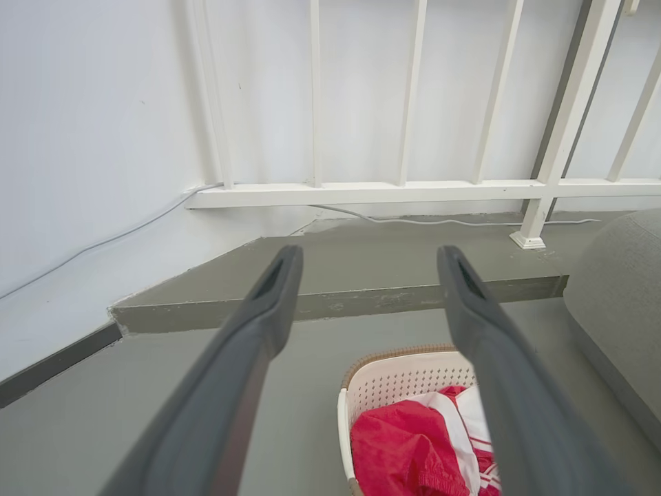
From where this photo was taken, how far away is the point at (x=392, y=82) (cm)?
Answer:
87.9 cm
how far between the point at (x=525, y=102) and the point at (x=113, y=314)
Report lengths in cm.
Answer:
118.5 cm
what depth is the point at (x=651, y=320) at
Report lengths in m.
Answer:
0.456 m
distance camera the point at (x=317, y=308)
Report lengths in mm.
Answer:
760 mm
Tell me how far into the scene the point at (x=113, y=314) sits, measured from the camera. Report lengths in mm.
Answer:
715 mm
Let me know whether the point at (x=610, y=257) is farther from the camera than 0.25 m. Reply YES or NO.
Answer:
YES
